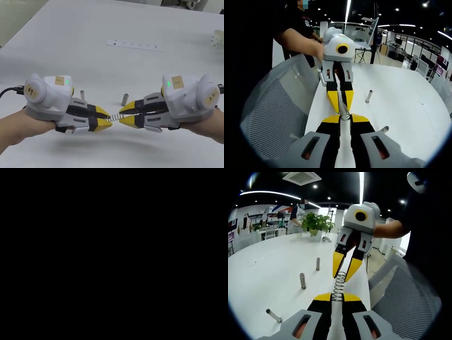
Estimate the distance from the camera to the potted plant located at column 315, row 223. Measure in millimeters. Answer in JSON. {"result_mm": 670}
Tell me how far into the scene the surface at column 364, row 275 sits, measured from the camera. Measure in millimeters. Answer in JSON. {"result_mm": 336}
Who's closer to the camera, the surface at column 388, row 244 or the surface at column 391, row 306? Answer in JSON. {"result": "surface at column 391, row 306"}
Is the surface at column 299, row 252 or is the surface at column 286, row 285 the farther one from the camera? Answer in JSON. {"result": "surface at column 299, row 252"}
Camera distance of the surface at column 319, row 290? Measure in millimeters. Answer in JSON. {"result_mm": 215}
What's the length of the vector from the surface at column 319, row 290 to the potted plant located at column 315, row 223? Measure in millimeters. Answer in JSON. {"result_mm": 675}
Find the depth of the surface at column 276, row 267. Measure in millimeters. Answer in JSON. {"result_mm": 251}
